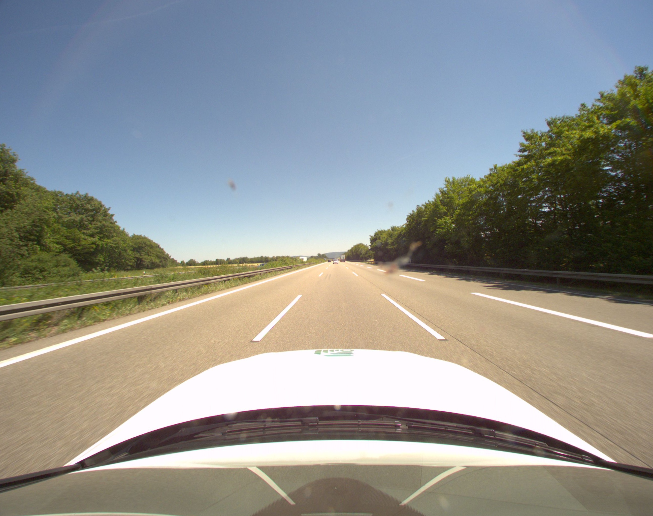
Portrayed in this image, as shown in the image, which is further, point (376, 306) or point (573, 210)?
point (573, 210)

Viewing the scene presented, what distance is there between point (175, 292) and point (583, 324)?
13.3 m

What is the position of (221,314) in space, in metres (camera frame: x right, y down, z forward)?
(-3.12, 1.61, 6.93)

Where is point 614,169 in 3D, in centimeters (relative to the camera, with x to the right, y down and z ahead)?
(1190, -361, 1025)

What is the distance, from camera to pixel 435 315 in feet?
21.3

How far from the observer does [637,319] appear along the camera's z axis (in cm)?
569

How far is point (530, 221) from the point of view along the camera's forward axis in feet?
58.0

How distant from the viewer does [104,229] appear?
57472 mm

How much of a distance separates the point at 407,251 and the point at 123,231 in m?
84.1

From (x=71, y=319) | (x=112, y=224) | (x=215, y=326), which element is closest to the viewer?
(x=215, y=326)

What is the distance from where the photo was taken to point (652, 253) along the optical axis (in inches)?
402

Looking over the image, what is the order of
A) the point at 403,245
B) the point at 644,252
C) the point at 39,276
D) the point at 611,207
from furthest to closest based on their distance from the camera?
the point at 403,245 → the point at 39,276 → the point at 611,207 → the point at 644,252

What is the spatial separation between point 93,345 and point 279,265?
25.6m

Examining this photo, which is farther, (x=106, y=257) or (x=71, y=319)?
(x=106, y=257)

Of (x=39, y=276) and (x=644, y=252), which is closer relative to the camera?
(x=644, y=252)

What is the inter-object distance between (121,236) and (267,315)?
7446cm

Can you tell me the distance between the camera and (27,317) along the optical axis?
5516mm

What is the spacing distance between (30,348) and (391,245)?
4844 cm

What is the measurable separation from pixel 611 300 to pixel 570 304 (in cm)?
189

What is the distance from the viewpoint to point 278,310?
7556 mm

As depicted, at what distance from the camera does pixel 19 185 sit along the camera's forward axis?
27588 mm

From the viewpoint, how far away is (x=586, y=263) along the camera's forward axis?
12.9 metres

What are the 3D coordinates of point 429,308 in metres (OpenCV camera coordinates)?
(2.92, 1.54, 7.29)
